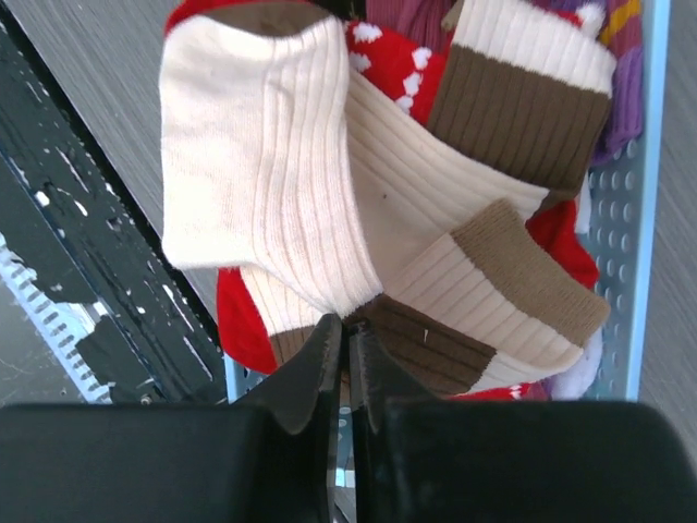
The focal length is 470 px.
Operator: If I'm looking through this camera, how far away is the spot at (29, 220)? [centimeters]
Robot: 36.3 cm.
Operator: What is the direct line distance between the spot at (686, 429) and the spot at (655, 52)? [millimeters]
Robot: 241 mm.
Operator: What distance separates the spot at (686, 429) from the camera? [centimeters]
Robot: 30.0 cm.
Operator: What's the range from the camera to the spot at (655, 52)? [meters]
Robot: 0.196 m.
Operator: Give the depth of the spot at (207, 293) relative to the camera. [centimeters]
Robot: 34.9 cm.
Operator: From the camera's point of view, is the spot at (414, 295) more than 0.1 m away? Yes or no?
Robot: Yes.
